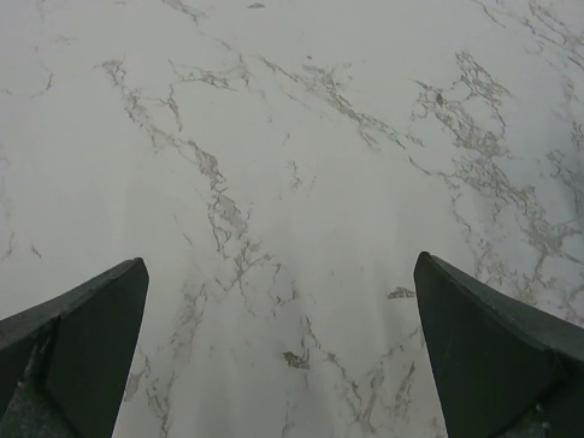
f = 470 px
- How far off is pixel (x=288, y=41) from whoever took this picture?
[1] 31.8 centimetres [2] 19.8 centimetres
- 1
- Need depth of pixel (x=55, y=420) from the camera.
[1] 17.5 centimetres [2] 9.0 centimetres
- 2
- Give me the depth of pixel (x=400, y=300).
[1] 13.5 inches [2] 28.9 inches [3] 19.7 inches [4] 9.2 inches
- 4
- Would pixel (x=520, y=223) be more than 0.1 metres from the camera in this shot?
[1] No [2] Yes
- 2
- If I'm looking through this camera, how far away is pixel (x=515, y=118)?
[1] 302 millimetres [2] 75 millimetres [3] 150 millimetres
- 1
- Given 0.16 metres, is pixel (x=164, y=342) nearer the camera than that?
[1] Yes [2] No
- 2
